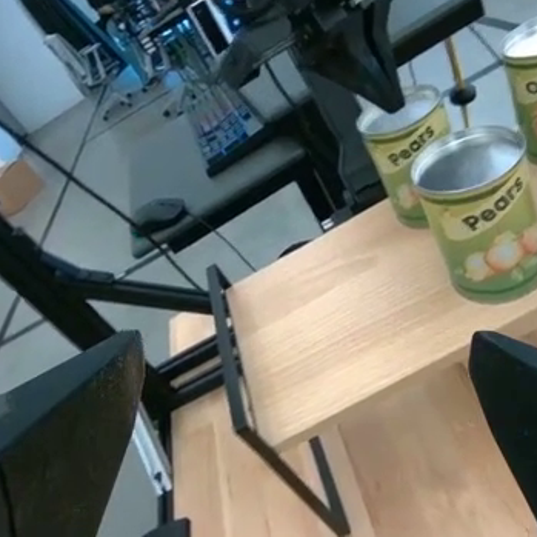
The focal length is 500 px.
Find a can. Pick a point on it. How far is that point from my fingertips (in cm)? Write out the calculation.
Where the fingertips would meet: pixel (315, 349), depth ≈ 10.9 cm
Can: pixel (471, 170), depth ≈ 29.7 cm
Ahead = object depth − fingertip depth = 29.7 − 10.9 = 18.8 cm
Right of the fingertips ≈ 11.1 cm
Down from the fingertips ≈ -7.4 cm
Distance = √(ahead² + right² + down²) = √(18.8² + 11.1² + (-7.4)²) = 23.1 cm
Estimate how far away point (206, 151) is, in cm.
97.9
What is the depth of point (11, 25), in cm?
483.0
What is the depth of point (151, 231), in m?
0.868
